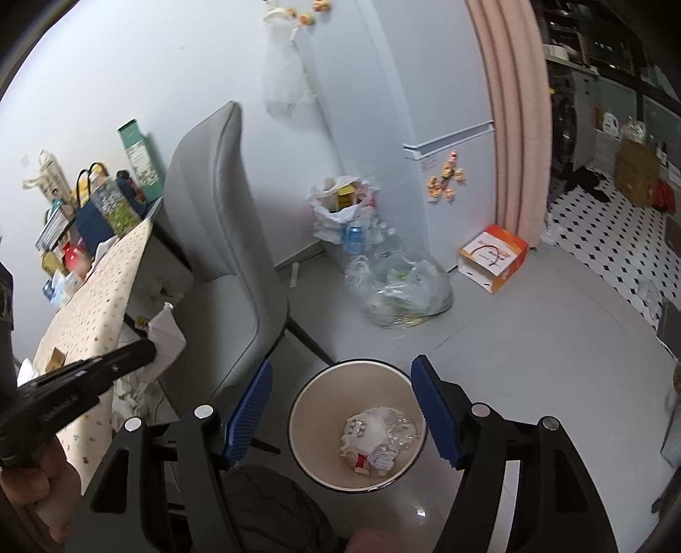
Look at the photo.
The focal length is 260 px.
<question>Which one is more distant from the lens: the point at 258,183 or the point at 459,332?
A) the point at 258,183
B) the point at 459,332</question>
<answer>A) the point at 258,183</answer>
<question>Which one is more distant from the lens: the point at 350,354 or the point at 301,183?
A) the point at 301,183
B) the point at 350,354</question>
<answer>A) the point at 301,183</answer>
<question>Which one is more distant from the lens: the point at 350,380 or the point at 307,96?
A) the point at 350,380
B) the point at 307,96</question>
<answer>B) the point at 307,96</answer>
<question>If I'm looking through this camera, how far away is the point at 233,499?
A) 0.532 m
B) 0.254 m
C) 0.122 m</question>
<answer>B) 0.254 m</answer>
